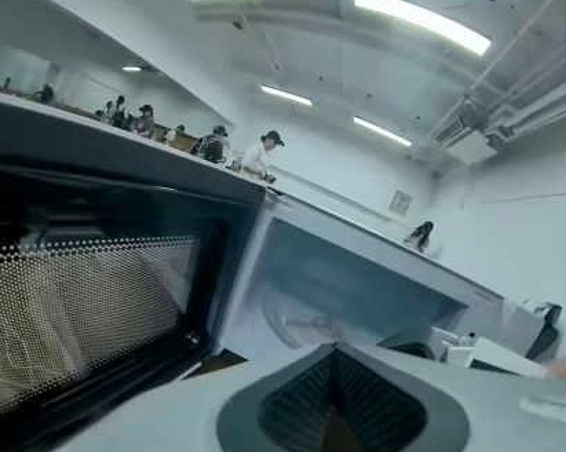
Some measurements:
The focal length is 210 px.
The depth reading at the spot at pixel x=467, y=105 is 6 feet.
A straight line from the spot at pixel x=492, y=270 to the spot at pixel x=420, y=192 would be 10 feet long.
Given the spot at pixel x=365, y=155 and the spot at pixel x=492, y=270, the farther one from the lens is the spot at pixel x=365, y=155.
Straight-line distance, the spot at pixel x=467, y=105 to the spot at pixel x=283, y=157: 13 feet.
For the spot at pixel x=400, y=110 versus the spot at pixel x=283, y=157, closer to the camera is the spot at pixel x=400, y=110.
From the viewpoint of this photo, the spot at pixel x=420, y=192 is 14 feet away.
